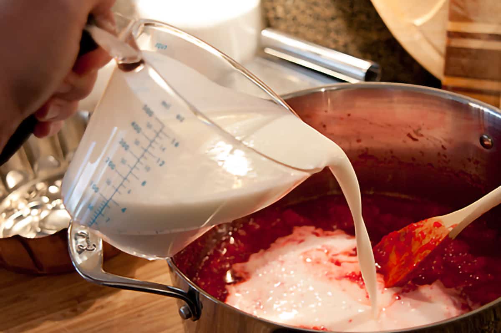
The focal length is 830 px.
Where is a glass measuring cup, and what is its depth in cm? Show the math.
Position in the image: (178, 146)
Opposite edges: (76, 222), (264, 86)
Apparent size = √((264 - 76)² + (222 - 86)²) = 232 px
True size ≈ 14.5 cm
Depth = focal length · true size / apparent size = 830 · 14.5 / 232 = 51.9 cm
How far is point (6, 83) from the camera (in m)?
0.534
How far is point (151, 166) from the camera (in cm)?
50.6
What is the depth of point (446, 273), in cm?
74.5
